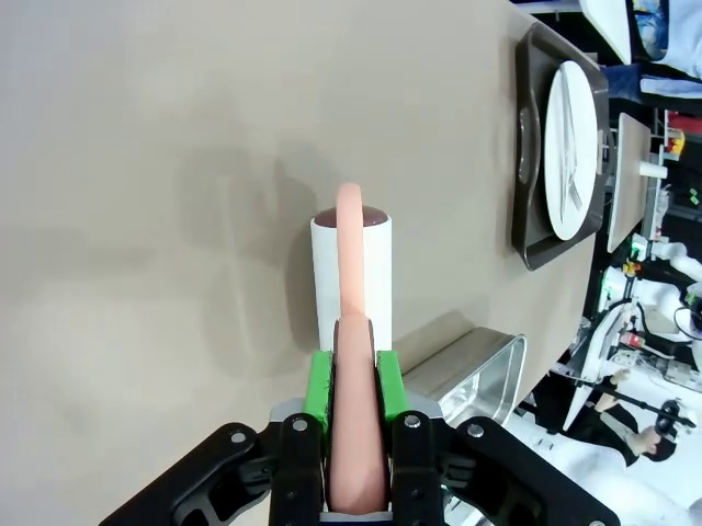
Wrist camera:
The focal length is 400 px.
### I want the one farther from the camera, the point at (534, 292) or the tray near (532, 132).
the point at (534, 292)

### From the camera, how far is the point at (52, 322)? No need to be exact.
15 cm

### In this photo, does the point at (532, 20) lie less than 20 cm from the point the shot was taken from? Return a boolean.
false

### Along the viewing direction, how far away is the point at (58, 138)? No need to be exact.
13 cm

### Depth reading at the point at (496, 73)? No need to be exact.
34 cm

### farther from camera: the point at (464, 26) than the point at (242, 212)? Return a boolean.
true

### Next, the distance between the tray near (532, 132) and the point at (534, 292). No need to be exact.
23 cm

